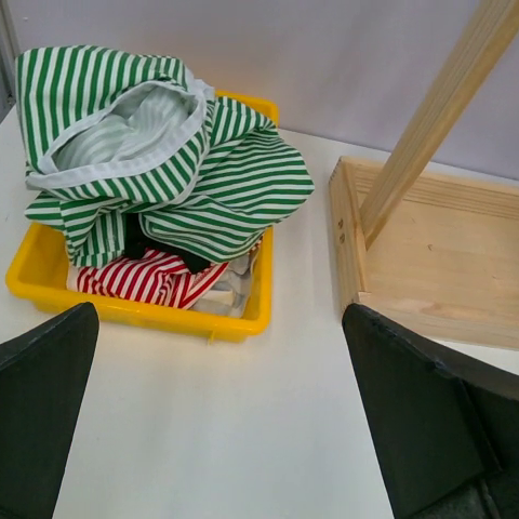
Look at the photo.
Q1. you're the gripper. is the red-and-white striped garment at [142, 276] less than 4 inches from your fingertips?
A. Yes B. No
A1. B.

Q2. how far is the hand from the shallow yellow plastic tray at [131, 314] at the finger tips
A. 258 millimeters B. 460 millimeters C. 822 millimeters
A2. A.

